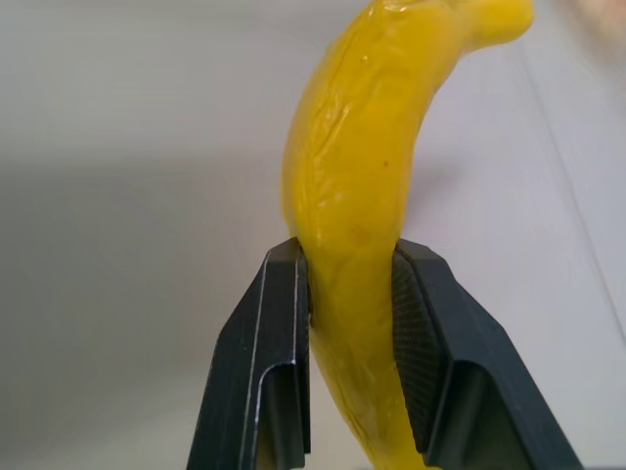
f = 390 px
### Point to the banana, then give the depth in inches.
[367, 196], 3.1 inches

